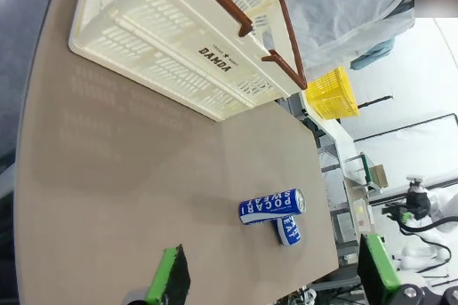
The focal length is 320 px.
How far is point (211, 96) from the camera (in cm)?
57.5
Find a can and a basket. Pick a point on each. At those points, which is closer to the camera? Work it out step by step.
Can: pixel (285, 204), depth ≈ 61.7 cm
Basket: pixel (174, 15), depth ≈ 35.6 cm
Compare the depths: 35.6 < 61.7
Closer: basket
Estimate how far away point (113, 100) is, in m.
0.43
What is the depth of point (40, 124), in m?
0.32
